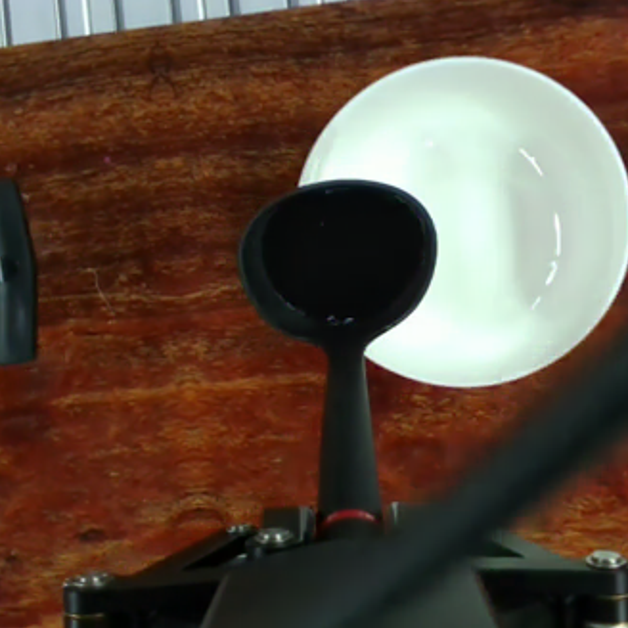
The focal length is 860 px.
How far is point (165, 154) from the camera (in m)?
0.58
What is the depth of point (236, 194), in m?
0.58
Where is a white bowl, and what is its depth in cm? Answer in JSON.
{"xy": [466, 131], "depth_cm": 53.2}
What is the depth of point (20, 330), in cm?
48.0
